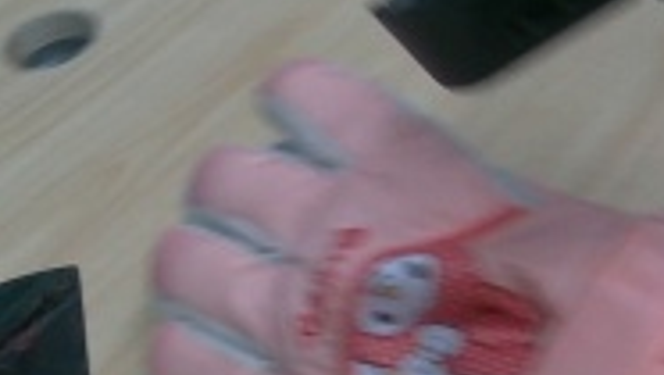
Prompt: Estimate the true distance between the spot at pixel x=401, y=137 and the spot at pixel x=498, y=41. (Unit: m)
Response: Roughly 0.08 metres

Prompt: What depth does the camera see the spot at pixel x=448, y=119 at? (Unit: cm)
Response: Roughly 34 centimetres

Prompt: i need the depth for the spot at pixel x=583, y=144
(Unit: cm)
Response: Roughly 32 centimetres

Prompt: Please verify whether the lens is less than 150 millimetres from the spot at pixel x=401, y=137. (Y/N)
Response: N

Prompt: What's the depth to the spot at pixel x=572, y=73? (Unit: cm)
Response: Roughly 35 centimetres

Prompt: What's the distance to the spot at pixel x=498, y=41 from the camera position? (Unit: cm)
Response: Roughly 14 centimetres

